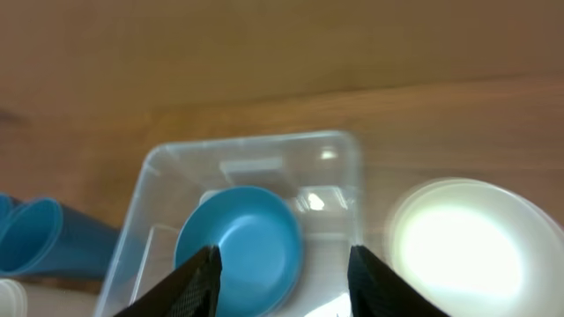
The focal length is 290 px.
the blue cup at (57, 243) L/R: Left.
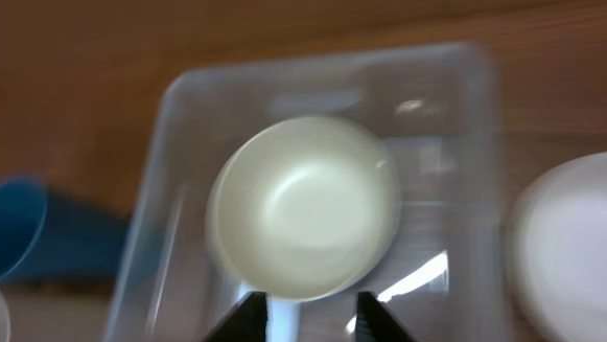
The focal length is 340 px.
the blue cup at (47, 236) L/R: Left.
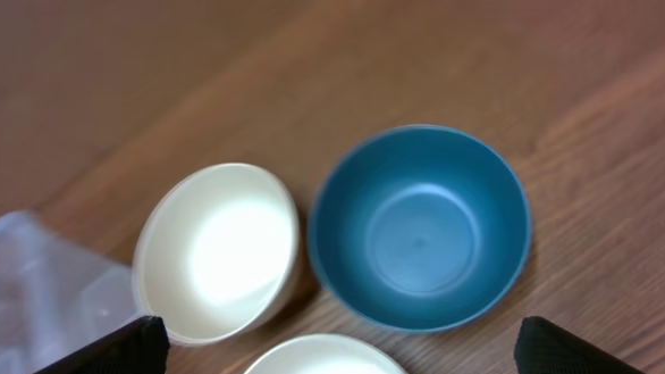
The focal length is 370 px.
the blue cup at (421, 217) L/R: Right.
